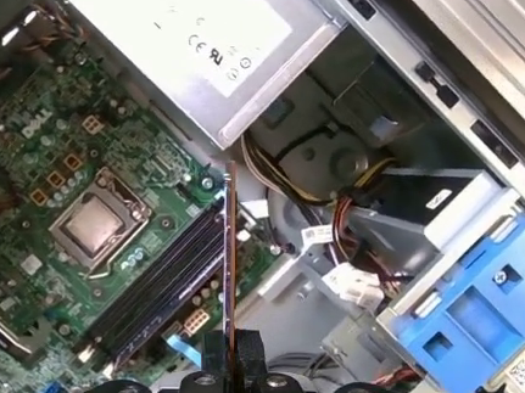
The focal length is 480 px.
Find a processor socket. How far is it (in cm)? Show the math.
Position in the image: (109, 214)
Opposite edges: (68, 254), (131, 189)
Apparent span = √((131 − 68)² + (254 − 189)²) = 91 px
Actual span ≈ 6.8 cm
Depth = focal length × actual span / apparent span = 480 × 6.8 / 91 = 35.9 cm
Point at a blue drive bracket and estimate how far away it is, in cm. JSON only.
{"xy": [514, 281], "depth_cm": 21.7}
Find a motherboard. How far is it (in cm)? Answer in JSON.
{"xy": [73, 208], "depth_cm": 35.8}
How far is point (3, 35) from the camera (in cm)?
28.9
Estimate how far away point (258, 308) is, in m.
0.387
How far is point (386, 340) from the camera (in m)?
0.242
